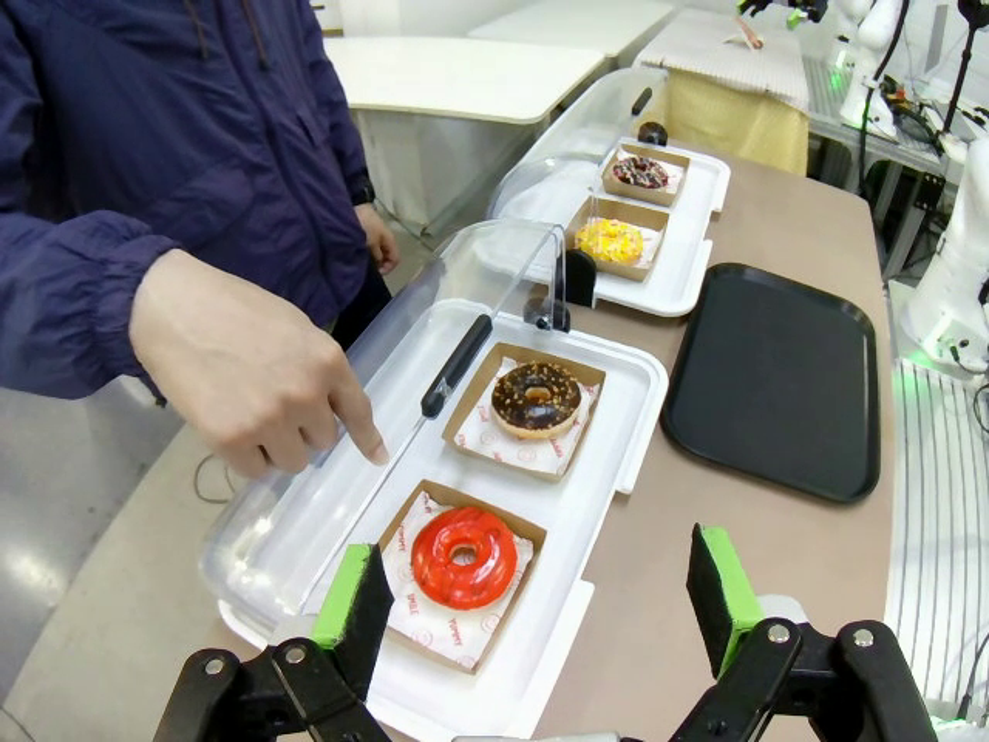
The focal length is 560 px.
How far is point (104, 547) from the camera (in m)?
1.403
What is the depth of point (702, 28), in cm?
180.6
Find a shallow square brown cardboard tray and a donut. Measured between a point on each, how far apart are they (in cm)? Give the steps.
Shallow square brown cardboard tray: pixel (584, 374), depth ~ 61.1 cm
Donut: pixel (461, 534), depth ~ 47.1 cm
Offset in the image plane ~ 18.8 cm
Depth offset = 61.1 - 47.1 = 14.0 cm
Total distance = sqrt(offset in the image plane**2 + depth offset**2) = sqrt(18.8**2 + 14.0**2) = 23.4 cm
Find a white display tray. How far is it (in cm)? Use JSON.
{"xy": [421, 696], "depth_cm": 40.8}
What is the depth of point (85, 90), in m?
0.373
